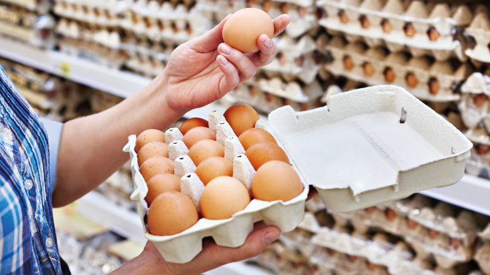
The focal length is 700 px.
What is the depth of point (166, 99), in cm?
76.5
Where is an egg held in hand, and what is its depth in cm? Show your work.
Location: (247, 29)
Opposite edges: (224, 40), (271, 18)
Size in the image = √((271 − 224)² + (40 − 18)²) = 52 px
Actual size ≈ 5.4 cm
Depth = focal length × actual size ÷ size in the image = 700 × 5.4 ÷ 52 = 72.7 cm
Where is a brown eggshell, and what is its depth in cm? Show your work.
Location: (171, 214)
Opposite edges: (148, 223), (194, 205)
Size in the image = √((194 − 148)² + (223 − 205)²) = 49 px
Actual size ≈ 4.0 cm
Depth = focal length × actual size ÷ size in the image = 700 × 4.0 ÷ 49 = 57.1 cm
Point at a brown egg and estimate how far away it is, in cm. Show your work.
Location: (224, 198)
Opposite edges: (200, 208), (246, 188)
Size in the image = √((246 − 200)² + (208 − 188)²) = 50 px
Actual size ≈ 4.2 cm
Depth = focal length × actual size ÷ size in the image = 700 × 4.2 ÷ 50 = 58.8 cm
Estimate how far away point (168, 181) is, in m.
0.601
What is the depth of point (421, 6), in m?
0.918
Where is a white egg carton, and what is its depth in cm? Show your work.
Location: (321, 139)
Opposite edges: (140, 208), (461, 134)
Size in the image = √((461 − 140)² + (208 − 134)²) = 329 px
Actual size ≈ 31.0 cm
Depth = focal length × actual size ÷ size in the image = 700 × 31.0 ÷ 329 = 66.0 cm
